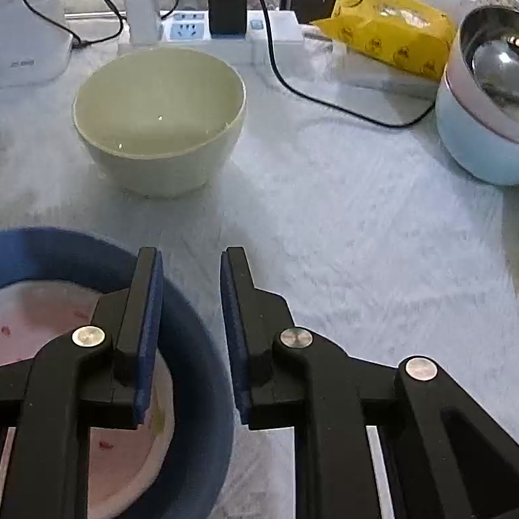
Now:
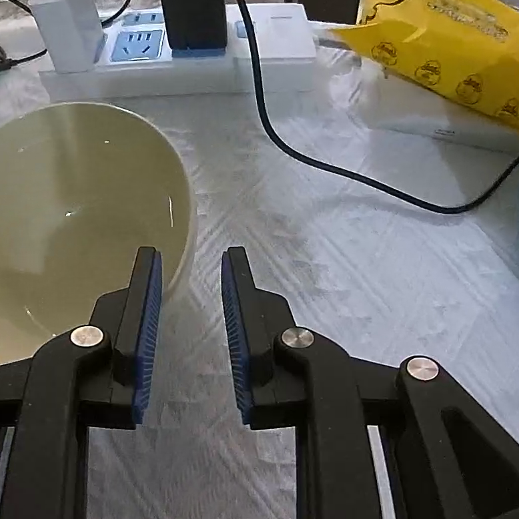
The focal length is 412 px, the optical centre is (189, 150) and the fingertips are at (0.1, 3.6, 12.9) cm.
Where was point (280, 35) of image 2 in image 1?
[281, 28]
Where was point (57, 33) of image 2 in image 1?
[137, 17]
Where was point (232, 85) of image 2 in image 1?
[249, 58]
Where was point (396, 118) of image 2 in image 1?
[355, 75]
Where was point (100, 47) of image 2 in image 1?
[161, 31]
